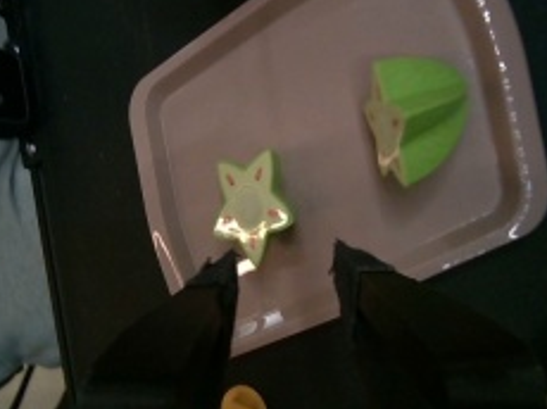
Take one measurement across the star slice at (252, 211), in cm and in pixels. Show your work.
Physical size ~ 4.2 cm
Edges: (216, 222), (285, 202)
Size in pixels = sqrt((285 - 216)**2 + (222 - 202)**2) = 72 px
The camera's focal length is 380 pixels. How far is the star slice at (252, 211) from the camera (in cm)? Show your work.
Distance = focal length * physical size / size in pixels = 380 * 4.2 / 72 = 22.2 cm
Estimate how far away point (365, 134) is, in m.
0.223
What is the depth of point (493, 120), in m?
0.204
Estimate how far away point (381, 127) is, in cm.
19.6
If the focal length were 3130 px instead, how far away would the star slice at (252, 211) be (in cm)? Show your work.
Distance = focal length * physical size / size in pixels = 3130 * 4.2 / 72 = 182.6 cm
